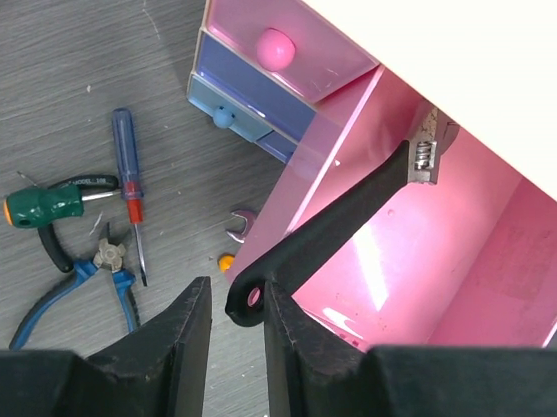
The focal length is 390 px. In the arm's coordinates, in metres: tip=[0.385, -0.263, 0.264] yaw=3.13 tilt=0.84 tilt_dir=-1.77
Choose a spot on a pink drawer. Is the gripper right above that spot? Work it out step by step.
Pink drawer: pixel (326, 62)
Where the gripper would land: (235, 286)
Offset right in the image ≈ 0.048 m
Offset up in the image ≈ 0.099 m
Image right, in the arm's axes = (cos(yaw), sin(yaw)) = (cos(3.13), sin(3.13)) = (-1.000, 0.012)
Image up, in the arm's axes = (-sin(yaw), cos(yaw)) = (-0.012, -1.000)
Move = offset right × image right + offset up × image up = 0.048 × (-1.000, 0.012) + 0.099 × (-0.012, -1.000) = (-0.049, -0.098) m
Goal = tip + move = (0.385, -0.263) + (-0.049, -0.098) = (0.336, -0.361) m
Distance to move = √((-0.049)² + (-0.098)²) = 0.110 m
Lined up (within 0.02 m)? 0.110 ≥ 0.02, so no
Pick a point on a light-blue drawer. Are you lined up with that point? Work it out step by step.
Light-blue drawer: pixel (277, 147)
Where the gripper would land: (235, 286)
Offset right in the image ≈ 0.081 m
Offset up in the image ≈ 0.094 m
Image right, in the arm's axes = (cos(yaw), sin(yaw)) = (cos(3.13), sin(3.13)) = (-1.000, 0.012)
Image up, in the arm's axes = (-sin(yaw), cos(yaw)) = (-0.012, -1.000)
Move = offset right × image right + offset up × image up = 0.081 × (-1.000, 0.012) + 0.094 × (-0.012, -1.000) = (-0.082, -0.093) m
Goal = tip + move = (0.385, -0.263) + (-0.082, -0.093) = (0.303, -0.356) m
Distance to move = √((-0.082)² + (-0.093)²) = 0.124 m
Lined up (within 0.02 m)? 0.124 ≥ 0.02, so no
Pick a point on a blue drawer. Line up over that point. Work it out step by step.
Blue drawer: pixel (204, 97)
Where the gripper would land: (235, 286)
Offset right in the image ≈ 0.009 m, ignoring height (the point only appears left of the landing spot because of the viewpoint)
Offset up in the image ≈ 0.130 m
Image right, in the arm's axes = (cos(yaw), sin(yaw)) = (cos(3.13), sin(3.13)) = (-1.000, 0.012)
Image up, in the arm's axes = (-sin(yaw), cos(yaw)) = (-0.012, -1.000)
Move = offset right × image right + offset up × image up = 0.009 × (-1.000, 0.012) + 0.130 × (-0.012, -1.000) = (-0.011, -0.130) m
Goal = tip + move = (0.385, -0.263) + (-0.011, -0.130) = (0.374, -0.393) m
Distance to move = √((-0.011)² + (-0.130)²) = 0.130 m
Lined up before moving (within 0.02 m)? 0.130 ≥ 0.02, so no
